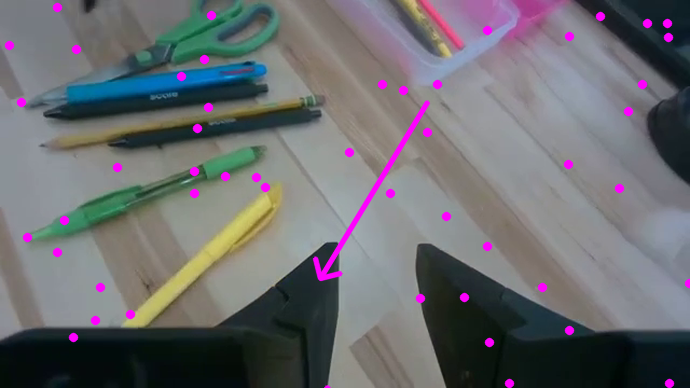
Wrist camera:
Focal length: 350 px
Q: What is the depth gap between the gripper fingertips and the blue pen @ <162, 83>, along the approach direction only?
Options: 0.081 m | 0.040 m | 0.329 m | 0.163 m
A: 0.163 m
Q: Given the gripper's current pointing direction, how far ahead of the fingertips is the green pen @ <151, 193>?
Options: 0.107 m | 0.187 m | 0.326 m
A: 0.107 m
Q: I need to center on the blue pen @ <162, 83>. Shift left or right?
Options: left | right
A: left
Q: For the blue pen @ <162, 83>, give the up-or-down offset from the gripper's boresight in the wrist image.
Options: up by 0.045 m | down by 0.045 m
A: up by 0.045 m
